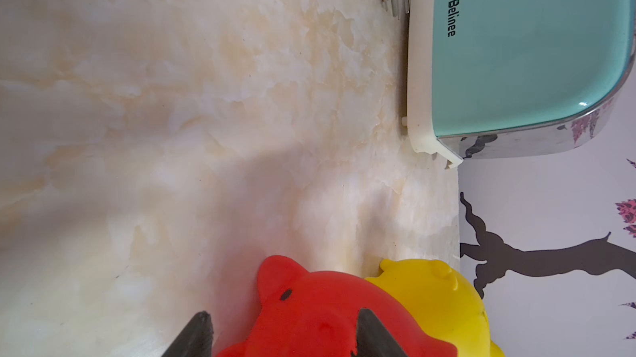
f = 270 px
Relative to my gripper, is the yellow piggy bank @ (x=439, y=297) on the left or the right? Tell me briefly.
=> Right for the yellow piggy bank @ (x=439, y=297).
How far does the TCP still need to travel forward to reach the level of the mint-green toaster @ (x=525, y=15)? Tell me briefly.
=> 25.7 cm along the approach axis.
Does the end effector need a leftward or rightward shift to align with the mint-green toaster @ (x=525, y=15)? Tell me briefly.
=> Should be right.
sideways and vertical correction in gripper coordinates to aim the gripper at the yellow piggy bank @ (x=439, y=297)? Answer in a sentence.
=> It's 13.8 cm right and 10.8 cm down.
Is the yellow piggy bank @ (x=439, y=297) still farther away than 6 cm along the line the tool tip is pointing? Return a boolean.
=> true
